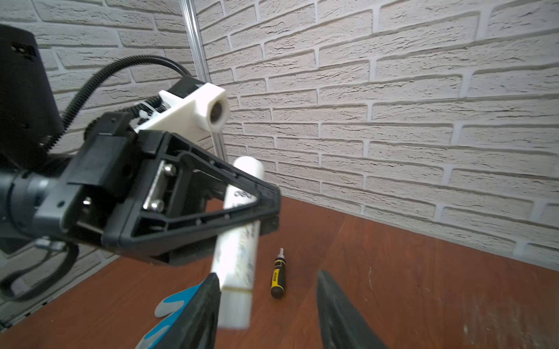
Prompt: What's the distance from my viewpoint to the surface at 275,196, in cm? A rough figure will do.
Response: around 12 cm

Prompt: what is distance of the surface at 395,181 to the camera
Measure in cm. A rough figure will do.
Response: around 52 cm

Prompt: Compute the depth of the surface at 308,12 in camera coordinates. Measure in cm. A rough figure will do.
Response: around 50 cm

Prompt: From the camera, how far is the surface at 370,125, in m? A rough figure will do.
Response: around 0.51 m

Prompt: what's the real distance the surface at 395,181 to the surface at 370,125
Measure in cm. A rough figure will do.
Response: around 16 cm

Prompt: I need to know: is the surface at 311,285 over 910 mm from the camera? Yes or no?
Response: no

